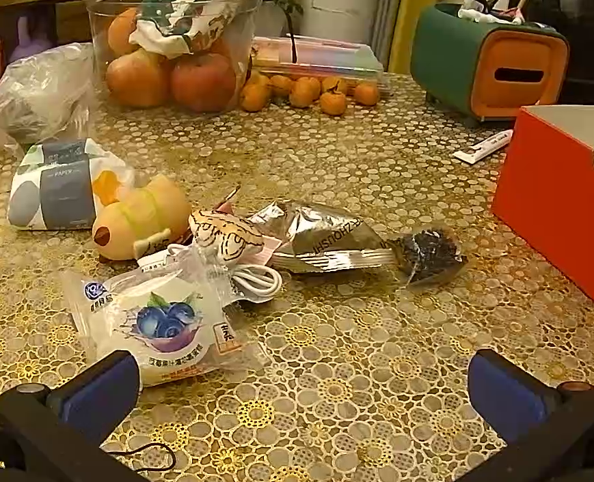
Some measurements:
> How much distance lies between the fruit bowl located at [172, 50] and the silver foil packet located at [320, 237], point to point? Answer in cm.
33.3
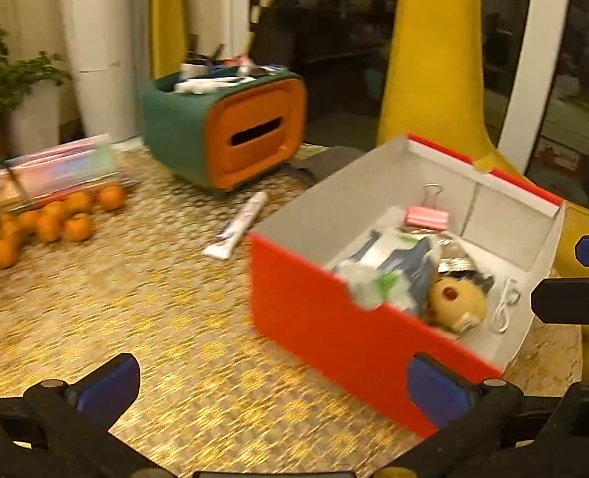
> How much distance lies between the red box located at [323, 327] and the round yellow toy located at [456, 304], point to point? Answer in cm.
12.1
